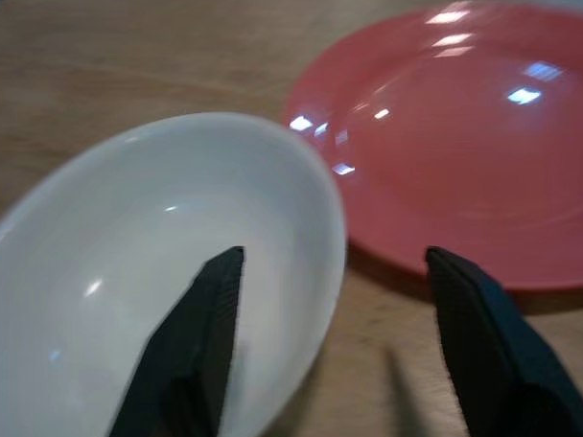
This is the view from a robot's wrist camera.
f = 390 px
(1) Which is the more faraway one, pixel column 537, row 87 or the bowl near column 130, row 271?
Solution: pixel column 537, row 87
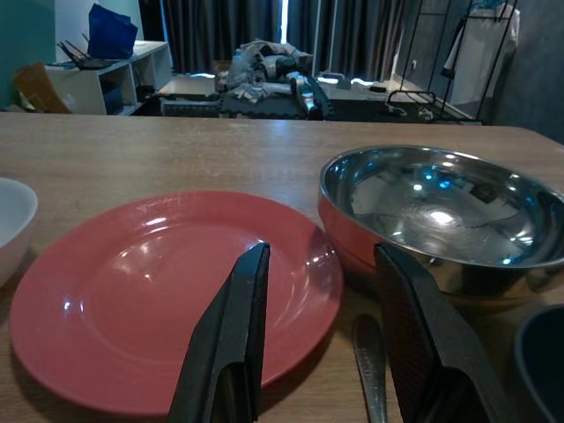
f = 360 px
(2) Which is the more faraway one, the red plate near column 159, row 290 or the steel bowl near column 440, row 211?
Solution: the steel bowl
